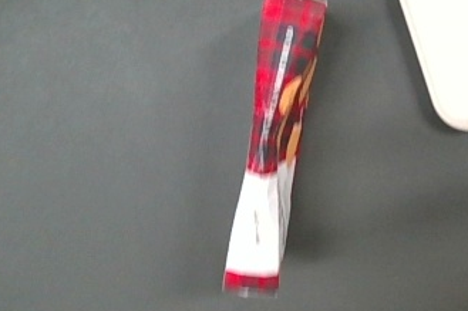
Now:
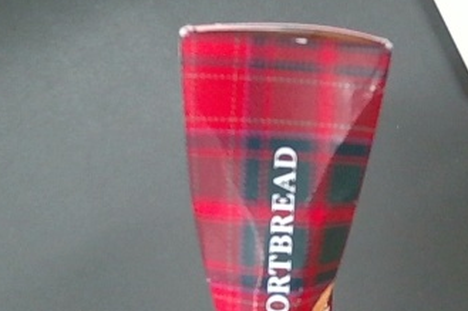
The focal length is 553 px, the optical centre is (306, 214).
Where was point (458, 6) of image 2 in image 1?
[428, 27]
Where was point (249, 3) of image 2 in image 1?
out of view
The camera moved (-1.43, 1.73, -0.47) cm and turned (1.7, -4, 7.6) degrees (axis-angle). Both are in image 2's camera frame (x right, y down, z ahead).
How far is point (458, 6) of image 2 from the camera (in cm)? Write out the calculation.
In image 1: (428, 27)
Lens distortion: small
With the camera's turn undone = (428, 27) rotated by (-1.7, 4, -7.6) degrees = (443, 25)
Shift in y = 25 - 6 = 19 px
Pixels from centre = 25 - 214 = -189 px
Depth = (focal length * move down - pixels from centre * move ahead) / shift = (553 * 1.73 - (-189) * (-0.47)) / 19 = (956.69 - 88.83) / 19 = 867.86 / 19 = 45.7 cm
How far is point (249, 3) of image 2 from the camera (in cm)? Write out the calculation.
In image 1: out of view, so can't triangulate
Depth by eye ~ 45.3 cm
